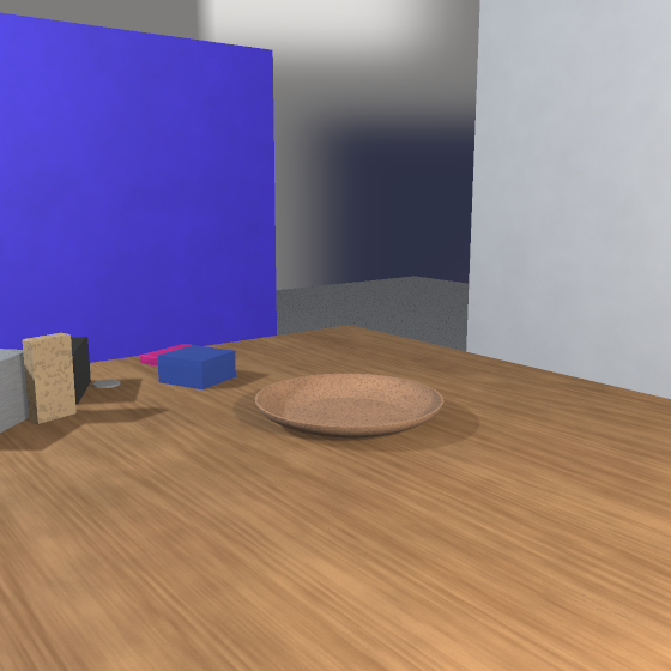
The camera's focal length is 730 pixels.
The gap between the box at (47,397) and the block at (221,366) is 106 mm.
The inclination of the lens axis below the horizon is 12°.
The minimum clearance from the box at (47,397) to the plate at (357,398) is 148 mm.
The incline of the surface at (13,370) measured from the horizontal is 90°.
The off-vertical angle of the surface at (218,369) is 0°.
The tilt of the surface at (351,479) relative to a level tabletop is 0°.
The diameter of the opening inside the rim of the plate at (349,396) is 146 mm.
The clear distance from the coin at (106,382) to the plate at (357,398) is 160 mm.
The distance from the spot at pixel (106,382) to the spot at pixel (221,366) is 109 mm.
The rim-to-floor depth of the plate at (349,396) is 16 mm.
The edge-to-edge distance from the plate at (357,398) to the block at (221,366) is 82 mm.
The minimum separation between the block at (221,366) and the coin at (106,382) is 35 mm.
